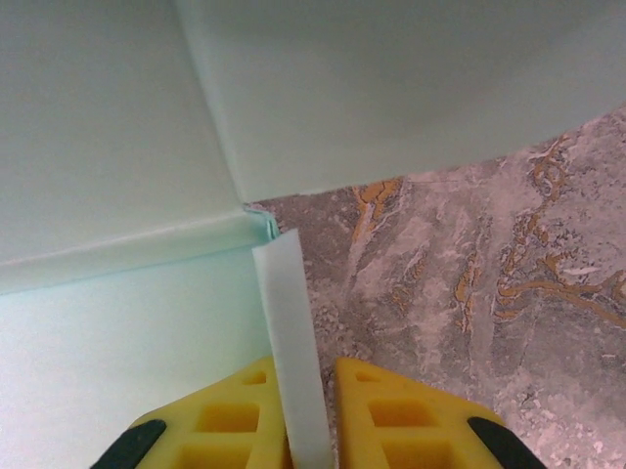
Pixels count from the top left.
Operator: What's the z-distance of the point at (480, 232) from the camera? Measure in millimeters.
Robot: 103
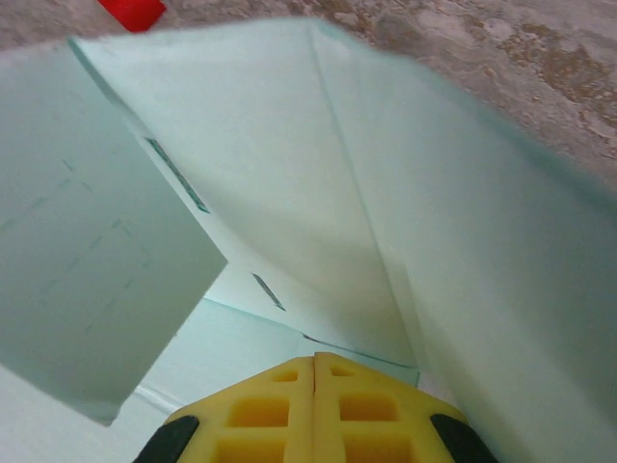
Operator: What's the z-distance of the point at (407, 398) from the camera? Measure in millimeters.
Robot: 69
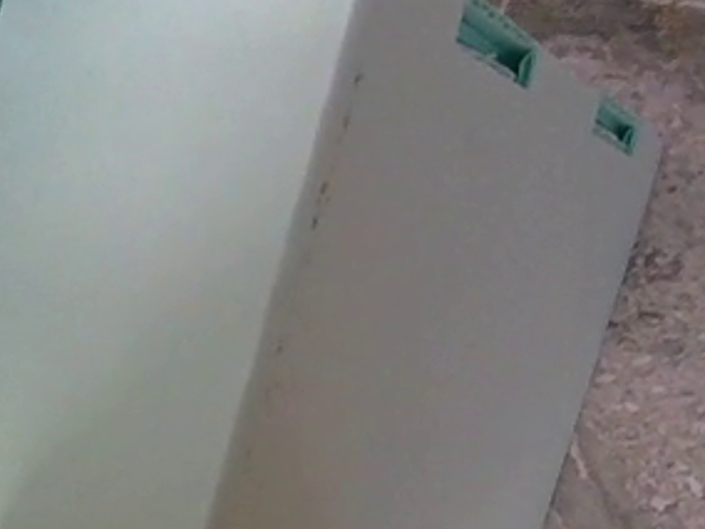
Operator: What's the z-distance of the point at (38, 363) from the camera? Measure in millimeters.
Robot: 87
